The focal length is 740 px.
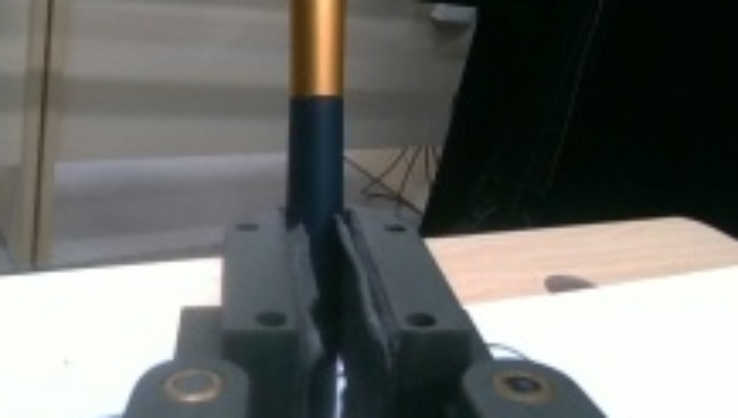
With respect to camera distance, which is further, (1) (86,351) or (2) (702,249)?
(2) (702,249)

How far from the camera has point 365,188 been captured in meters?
2.225

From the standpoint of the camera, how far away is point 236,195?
2.041 meters

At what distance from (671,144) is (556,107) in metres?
0.223

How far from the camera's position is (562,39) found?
1526mm

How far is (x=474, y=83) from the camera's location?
58.72 inches

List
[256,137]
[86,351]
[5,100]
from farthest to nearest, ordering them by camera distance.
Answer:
1. [256,137]
2. [5,100]
3. [86,351]

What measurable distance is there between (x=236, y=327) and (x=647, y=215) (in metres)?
1.588

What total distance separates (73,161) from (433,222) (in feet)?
2.545

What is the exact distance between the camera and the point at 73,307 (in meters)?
0.358

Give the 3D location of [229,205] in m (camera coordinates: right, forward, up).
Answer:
(-0.382, 1.979, 0.009)

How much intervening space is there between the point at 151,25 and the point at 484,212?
31.88 inches

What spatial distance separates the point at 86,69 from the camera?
1376 mm

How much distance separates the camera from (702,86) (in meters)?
1.462

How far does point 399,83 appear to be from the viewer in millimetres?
1948

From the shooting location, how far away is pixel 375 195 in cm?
222.3

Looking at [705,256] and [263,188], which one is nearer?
[705,256]

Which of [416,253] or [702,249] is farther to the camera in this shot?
[702,249]

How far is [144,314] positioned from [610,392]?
0.776 ft

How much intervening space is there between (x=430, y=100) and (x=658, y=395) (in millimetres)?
1702

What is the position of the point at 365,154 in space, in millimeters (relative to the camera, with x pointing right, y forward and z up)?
(-17, 2139, 155)

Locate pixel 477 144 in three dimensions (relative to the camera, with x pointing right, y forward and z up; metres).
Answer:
(0.214, 1.570, 0.131)

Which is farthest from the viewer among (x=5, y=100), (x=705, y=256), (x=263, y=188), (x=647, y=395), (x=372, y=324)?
(x=263, y=188)
